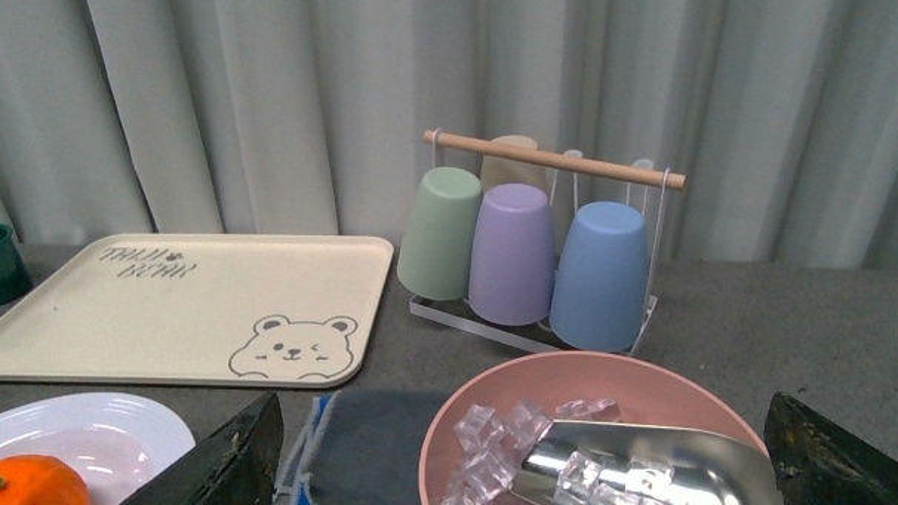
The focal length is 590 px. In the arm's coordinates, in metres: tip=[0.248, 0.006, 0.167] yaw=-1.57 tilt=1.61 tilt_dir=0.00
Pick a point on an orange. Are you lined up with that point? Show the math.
Orange: pixel (39, 501)
Where the gripper would land, going straight down: below the picture
Error right in the picture ≈ -0.278 m
Error up in the picture ≈ 0.177 m
Picture right, in the arm's axes = (cos(yaw), sin(yaw)) = (cos(-1.57), sin(-1.57)) = (0.001, -1.000)
Picture up, in the arm's axes = (-sin(yaw), cos(yaw)) = (1.000, 0.001)
Move = error right · picture right + error up · picture up = -0.278 · (0.001, -1.000) + 0.177 · (1.000, 0.001) = (0.177, 0.278) m
New position = tip + move = (0.248, 0.006) + (0.177, 0.278) = (0.425, 0.284) m
Length of the move = √(0.177² + 0.278²) = 0.330 m
Lined up (within 0.02 m)? 0.330 ≥ 0.02, so no
